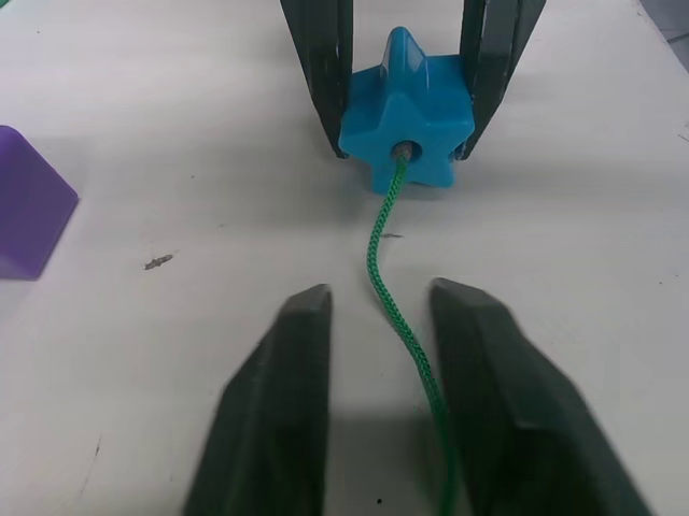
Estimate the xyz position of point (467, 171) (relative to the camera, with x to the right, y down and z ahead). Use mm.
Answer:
(36, -24, 122)

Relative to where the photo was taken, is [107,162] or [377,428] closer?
[377,428]

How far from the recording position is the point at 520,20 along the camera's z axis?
0.095 metres

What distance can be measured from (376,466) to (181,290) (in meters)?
0.063

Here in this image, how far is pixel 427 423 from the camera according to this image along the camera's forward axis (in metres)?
0.087

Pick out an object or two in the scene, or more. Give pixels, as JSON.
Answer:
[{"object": "green lace", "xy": [376, 274]}]

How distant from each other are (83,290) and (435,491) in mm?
97

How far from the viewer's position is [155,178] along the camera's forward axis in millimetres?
128

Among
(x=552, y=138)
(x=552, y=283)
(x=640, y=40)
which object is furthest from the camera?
(x=640, y=40)

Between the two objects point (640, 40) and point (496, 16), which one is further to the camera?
point (640, 40)

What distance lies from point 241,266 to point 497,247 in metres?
0.066

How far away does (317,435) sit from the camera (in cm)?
7.2

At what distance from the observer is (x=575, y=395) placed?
6.2cm

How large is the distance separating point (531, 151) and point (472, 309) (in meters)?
0.071

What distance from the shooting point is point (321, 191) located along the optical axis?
0.397 ft

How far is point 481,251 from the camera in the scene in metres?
0.108

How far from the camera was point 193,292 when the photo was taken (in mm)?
107

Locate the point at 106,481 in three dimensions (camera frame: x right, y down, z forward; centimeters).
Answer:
(-4.8, 4.6, 8.5)
